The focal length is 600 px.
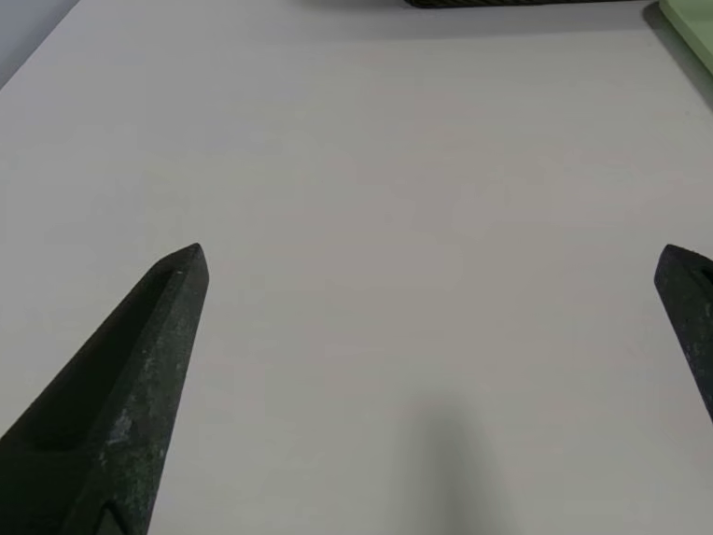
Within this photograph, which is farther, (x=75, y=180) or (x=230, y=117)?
(x=230, y=117)

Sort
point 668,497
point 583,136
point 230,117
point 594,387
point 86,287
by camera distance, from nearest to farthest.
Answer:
point 668,497
point 594,387
point 86,287
point 583,136
point 230,117

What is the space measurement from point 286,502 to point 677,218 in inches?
8.03

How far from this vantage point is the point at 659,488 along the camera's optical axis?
180 millimetres

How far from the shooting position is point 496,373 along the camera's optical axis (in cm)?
21.3

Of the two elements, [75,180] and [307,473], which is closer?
[307,473]

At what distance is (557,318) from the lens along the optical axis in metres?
0.23

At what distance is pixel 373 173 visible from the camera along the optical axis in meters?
0.30

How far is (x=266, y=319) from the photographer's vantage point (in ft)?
0.79

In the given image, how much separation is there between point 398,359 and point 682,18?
0.999ft

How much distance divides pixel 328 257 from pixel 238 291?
1.60 inches

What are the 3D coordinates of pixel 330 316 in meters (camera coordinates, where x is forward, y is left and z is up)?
(0.238, 0.010, -0.020)

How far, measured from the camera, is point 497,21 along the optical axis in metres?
0.41

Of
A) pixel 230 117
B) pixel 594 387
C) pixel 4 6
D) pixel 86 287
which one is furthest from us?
pixel 4 6

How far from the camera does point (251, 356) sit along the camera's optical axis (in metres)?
0.23

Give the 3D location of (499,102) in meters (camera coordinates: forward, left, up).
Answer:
(0.337, -0.081, 0.093)

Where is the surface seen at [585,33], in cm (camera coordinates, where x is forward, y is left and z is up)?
(38.9, -15.0, 15.3)

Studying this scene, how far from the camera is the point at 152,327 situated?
9.4cm

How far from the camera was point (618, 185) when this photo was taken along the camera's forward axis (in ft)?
0.92

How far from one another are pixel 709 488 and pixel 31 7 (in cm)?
50.5

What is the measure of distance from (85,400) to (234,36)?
0.39 meters

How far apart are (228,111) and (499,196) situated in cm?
16.7

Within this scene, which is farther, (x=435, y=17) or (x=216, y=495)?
(x=435, y=17)
